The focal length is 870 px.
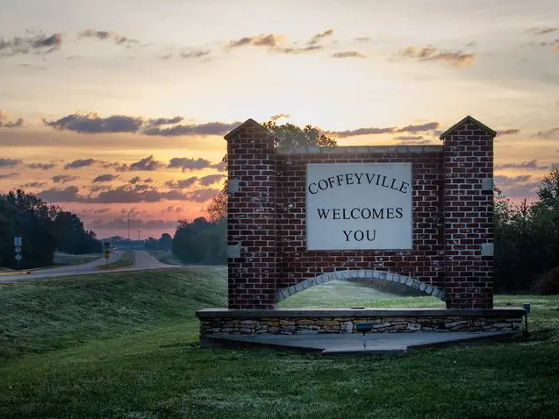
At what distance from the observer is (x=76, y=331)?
98.3ft

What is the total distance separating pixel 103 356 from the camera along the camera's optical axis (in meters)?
19.8

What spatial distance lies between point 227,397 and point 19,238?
52.9 m

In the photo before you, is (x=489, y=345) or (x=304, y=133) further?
(x=304, y=133)

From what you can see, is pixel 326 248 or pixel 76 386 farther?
pixel 326 248

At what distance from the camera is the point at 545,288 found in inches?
1697

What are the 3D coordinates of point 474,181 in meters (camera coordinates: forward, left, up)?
(19.25, -4.27, 0.61)

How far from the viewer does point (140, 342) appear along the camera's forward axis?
23.8 metres

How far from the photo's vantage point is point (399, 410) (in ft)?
38.1

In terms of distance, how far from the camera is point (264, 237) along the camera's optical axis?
19.2 metres

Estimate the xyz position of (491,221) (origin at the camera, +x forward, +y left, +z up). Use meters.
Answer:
(19.34, -4.67, -0.26)

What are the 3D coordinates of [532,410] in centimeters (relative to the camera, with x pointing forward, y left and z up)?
(1128, -324, -259)

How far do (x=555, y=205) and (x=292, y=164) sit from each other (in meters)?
35.2

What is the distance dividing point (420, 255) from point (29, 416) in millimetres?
10149

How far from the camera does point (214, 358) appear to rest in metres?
16.7

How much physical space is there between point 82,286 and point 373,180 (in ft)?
74.9

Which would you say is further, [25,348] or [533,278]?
[533,278]

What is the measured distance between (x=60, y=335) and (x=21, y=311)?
8.95 ft

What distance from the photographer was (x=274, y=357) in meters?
16.6

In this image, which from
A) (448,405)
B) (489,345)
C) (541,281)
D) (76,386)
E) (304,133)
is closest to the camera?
(448,405)

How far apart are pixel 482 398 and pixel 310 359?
4.50 meters

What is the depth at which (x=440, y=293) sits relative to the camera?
1947cm

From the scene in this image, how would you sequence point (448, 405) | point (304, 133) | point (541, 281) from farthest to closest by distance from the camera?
1. point (304, 133)
2. point (541, 281)
3. point (448, 405)
